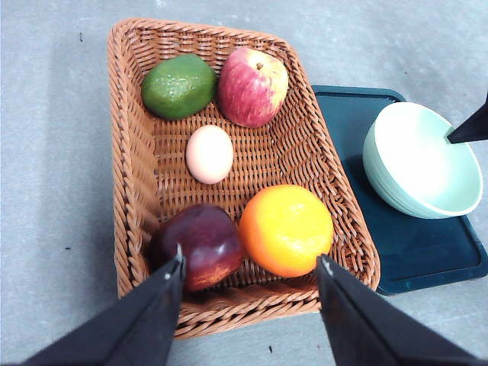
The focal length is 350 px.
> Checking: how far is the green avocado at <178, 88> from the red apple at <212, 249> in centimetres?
As the crow flies, the green avocado at <178, 88> to the red apple at <212, 249> is 16.2 centimetres.
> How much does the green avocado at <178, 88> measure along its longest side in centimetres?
Judging from the image, the green avocado at <178, 88> is about 7.7 centimetres long.
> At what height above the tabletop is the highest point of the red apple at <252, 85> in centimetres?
The top of the red apple at <252, 85> is 8.2 centimetres above the tabletop.
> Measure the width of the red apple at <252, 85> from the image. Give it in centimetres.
The width of the red apple at <252, 85> is 6.7 centimetres.
